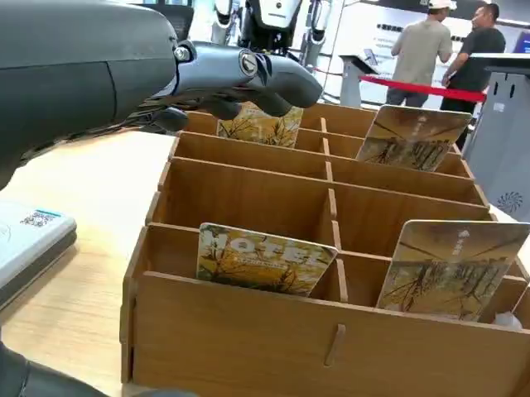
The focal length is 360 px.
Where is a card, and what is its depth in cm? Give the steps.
Location: (262, 259)
Edge pixels: (198, 250), (324, 272)
Size in the image = sqrt((324 - 198)^2 + (272 - 250)^2) = 128 px
True size ≈ 4.5 cm
Distance = focal length * true size / size in the image = 360 * 4.5 / 128 = 12.7 cm
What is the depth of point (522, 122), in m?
1.310
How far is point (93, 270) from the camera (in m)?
0.223
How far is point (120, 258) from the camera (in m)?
0.241
